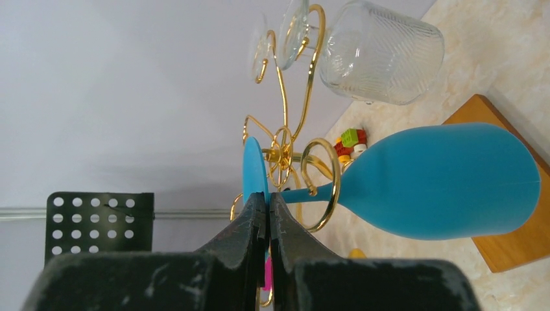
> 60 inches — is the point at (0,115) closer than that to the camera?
Yes.
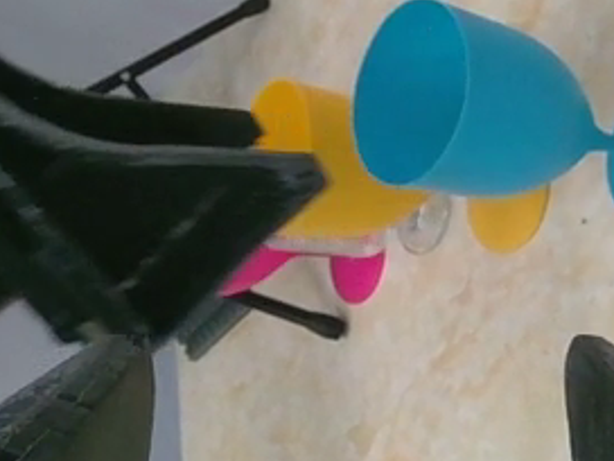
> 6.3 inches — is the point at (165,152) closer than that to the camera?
No.
